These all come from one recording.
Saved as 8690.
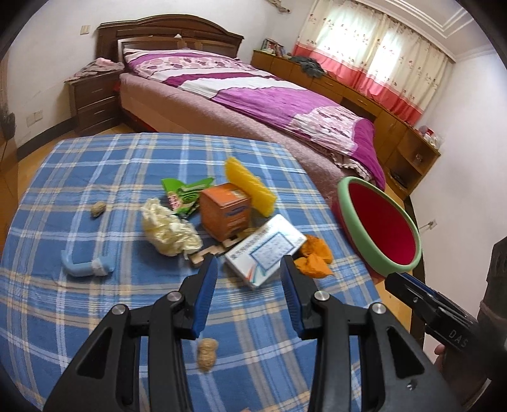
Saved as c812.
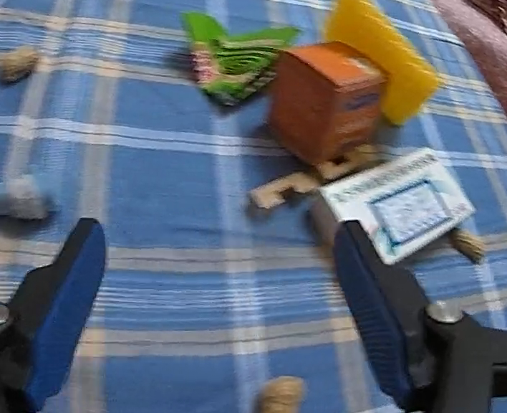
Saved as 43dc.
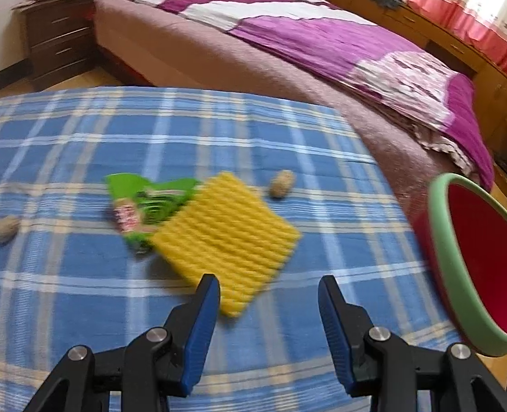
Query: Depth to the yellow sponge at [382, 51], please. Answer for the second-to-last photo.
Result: 0.216 meters
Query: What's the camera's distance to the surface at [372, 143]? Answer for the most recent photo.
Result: 0.616 meters
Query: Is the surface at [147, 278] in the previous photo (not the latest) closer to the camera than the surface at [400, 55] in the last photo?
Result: yes
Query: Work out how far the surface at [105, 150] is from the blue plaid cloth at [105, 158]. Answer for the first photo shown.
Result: 0.030 meters
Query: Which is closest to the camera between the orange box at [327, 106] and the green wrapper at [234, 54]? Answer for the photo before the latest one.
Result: the orange box
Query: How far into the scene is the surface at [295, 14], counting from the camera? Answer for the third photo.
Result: 1.098 meters
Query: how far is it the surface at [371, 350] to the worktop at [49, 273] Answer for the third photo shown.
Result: 0.198 meters
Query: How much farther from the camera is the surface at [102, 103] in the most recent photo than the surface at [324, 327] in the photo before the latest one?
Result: 0.079 meters
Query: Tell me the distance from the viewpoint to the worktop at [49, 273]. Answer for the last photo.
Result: 0.154 meters
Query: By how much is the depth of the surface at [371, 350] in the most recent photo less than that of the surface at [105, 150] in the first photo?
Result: 0.209 meters
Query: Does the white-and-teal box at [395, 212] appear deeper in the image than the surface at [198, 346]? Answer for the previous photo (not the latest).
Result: yes
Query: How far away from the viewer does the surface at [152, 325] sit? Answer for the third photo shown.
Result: 0.155 meters
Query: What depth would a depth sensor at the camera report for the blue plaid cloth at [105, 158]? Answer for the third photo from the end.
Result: 0.265 meters
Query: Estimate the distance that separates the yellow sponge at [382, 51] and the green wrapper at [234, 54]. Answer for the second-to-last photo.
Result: 0.094 meters
